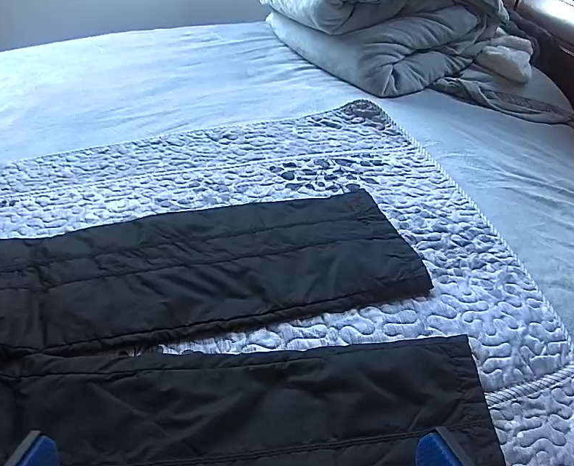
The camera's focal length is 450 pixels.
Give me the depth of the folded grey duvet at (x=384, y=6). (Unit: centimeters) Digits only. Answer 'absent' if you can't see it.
103.6
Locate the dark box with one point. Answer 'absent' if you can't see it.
absent
